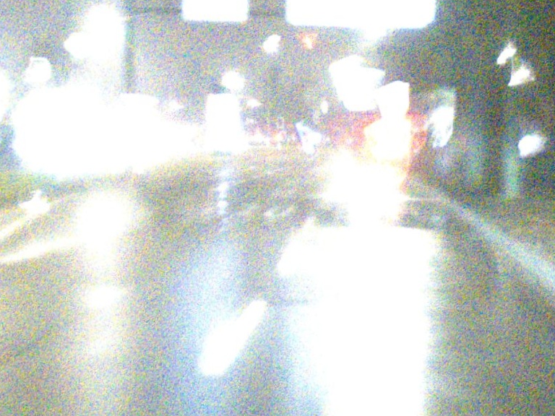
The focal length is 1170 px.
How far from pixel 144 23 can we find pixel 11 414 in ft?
121

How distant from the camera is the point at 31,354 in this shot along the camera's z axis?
8.17 m

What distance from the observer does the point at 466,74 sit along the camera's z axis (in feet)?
139

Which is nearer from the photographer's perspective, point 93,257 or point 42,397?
point 42,397

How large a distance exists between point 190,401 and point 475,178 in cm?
3124

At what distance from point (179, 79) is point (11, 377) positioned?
117 feet

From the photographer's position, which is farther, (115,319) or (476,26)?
(476,26)

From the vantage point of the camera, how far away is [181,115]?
142 ft

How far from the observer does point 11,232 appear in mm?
18457

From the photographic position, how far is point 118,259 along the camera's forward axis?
1454cm

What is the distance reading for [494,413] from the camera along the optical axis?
6.60 m

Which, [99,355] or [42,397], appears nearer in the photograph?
[42,397]

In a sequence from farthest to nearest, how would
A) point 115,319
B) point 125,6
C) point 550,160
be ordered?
point 550,160
point 125,6
point 115,319

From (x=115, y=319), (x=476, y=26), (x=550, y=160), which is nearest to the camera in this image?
(x=115, y=319)

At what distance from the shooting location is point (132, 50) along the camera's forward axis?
42899mm

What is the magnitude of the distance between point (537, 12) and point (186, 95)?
1945cm

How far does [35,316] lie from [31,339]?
114 centimetres

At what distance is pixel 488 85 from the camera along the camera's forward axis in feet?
138

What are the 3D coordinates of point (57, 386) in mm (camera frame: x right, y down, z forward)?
(-1336, 1034, 7435)

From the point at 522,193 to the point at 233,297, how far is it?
17898 millimetres

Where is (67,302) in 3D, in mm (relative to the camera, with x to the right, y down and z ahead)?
(-1892, 806, 10994)

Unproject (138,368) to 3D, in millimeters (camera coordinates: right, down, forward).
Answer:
(-902, 999, 7892)

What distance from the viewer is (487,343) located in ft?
28.9
